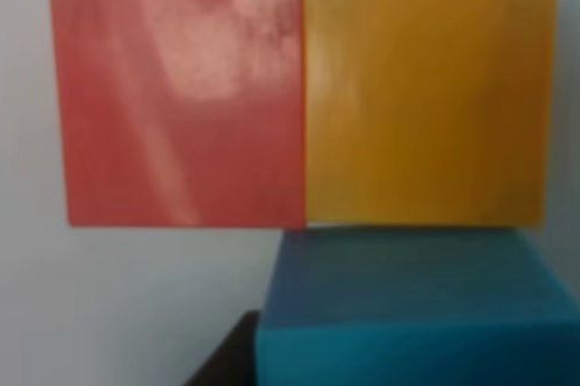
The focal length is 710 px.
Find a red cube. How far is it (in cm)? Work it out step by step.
Position in the image: (182, 102)
Edges: (60, 104), (302, 104)
Apparent size = 302 - 60 = 242 px
Real size ≈ 4.1 cm
Distance from the camera = focal length × real size / apparent size = 710 × 4.1 / 242 = 12.0 cm
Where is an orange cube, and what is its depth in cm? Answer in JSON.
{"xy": [430, 100], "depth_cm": 12.1}
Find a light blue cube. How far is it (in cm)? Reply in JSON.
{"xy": [420, 333], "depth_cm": 10.1}
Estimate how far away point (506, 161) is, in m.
0.124
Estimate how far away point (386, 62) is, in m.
0.120
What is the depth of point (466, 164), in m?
0.123
